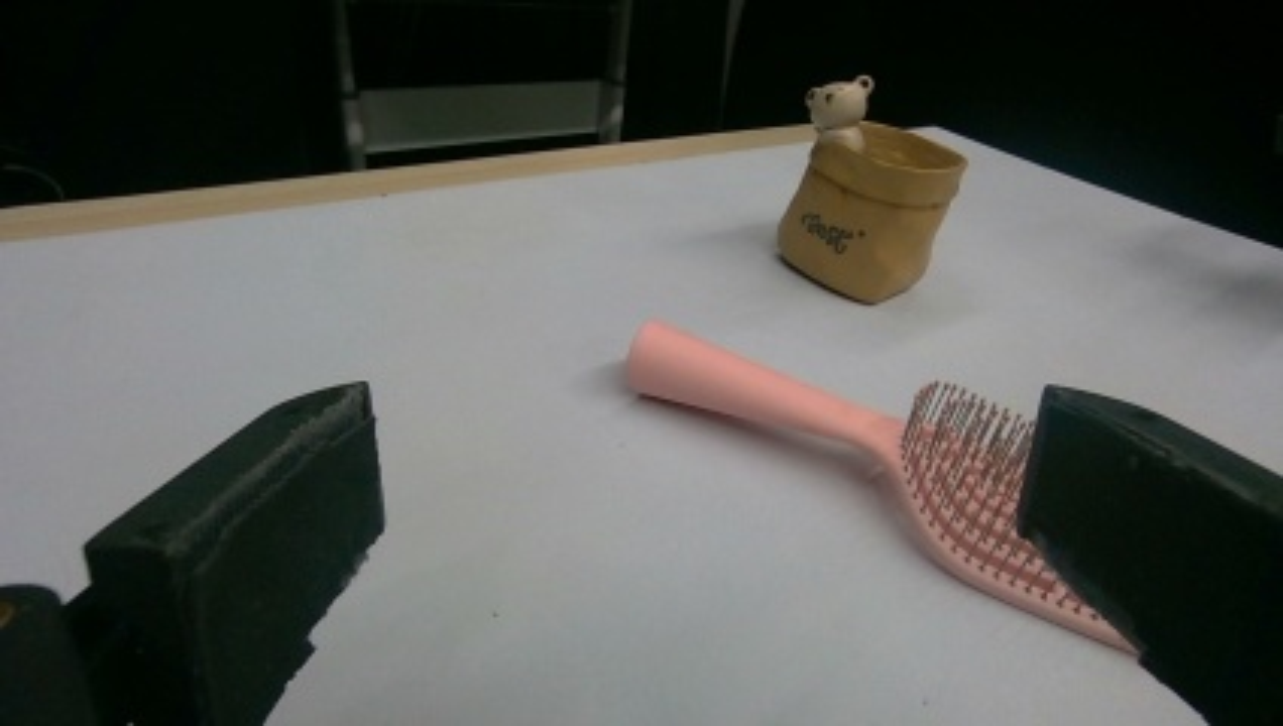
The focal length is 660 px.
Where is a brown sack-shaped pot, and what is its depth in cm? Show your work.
Position in the image: (860, 219)
Opposite edges: (802, 184), (934, 237)
Size in pixels = √((934 - 802)² + (237 - 184)²) = 142 px
Actual size ≈ 7.5 cm
Depth = focal length × actual size / size in pixels = 660 × 7.5 / 142 = 34.9 cm
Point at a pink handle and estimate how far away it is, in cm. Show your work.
Position in the image: (688, 370)
Opposite edges: (630, 351), (897, 440)
Size in pixels = √((897 - 630)² + (440 - 351)²) = 281 px
Actual size ≈ 10.5 cm
Depth = focal length × actual size / size in pixels = 660 × 10.5 / 281 = 24.7 cm
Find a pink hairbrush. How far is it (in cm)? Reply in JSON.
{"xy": [951, 455], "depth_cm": 23.6}
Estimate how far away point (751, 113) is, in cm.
172.1
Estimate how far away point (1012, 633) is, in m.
0.20
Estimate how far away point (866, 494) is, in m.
0.24
